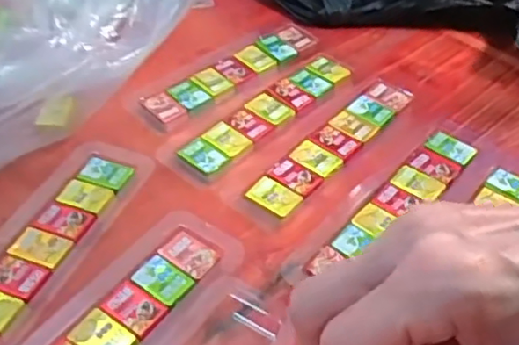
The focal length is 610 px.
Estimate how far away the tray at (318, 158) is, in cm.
33.6
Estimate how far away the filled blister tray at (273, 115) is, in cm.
35.5
